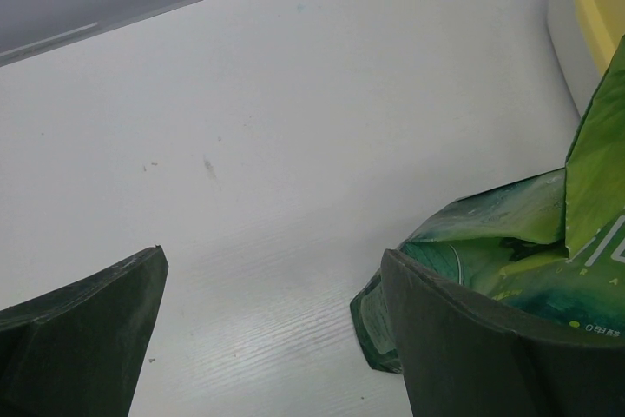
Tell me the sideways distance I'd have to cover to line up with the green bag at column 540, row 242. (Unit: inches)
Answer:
right by 4.2
